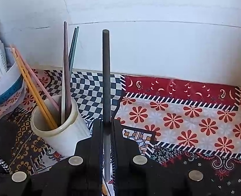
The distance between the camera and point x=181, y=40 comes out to 29.2 cm.
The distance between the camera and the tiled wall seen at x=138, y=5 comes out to 27.1 cm.
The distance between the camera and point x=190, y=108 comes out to 35.3 cm.
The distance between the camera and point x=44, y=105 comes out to 31.7 cm.
